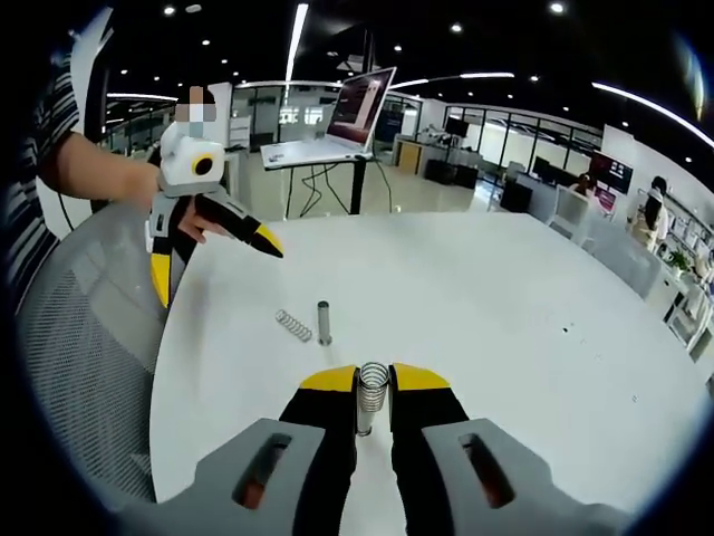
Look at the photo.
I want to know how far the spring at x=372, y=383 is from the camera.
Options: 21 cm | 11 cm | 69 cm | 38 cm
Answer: 11 cm
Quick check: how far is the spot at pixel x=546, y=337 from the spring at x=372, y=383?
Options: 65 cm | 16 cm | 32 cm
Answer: 32 cm
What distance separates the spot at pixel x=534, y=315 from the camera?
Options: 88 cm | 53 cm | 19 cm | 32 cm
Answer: 32 cm
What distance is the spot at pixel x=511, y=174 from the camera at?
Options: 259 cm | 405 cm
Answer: 405 cm
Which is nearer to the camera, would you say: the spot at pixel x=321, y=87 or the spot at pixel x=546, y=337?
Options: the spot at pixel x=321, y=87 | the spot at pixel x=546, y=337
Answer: the spot at pixel x=546, y=337
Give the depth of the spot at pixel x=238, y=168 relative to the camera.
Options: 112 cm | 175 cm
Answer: 175 cm
